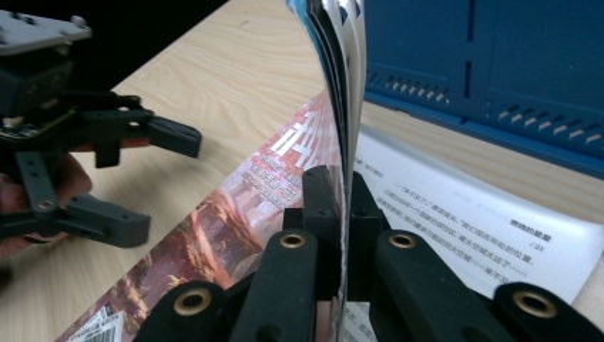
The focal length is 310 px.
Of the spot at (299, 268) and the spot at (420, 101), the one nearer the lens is the spot at (299, 268).
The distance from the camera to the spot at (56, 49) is 18 centimeters.
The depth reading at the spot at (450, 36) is 16 centimeters.
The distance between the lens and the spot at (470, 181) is 17 centimeters.
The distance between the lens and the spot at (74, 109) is 21 centimeters.
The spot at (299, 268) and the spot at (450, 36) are 15 centimeters apart.
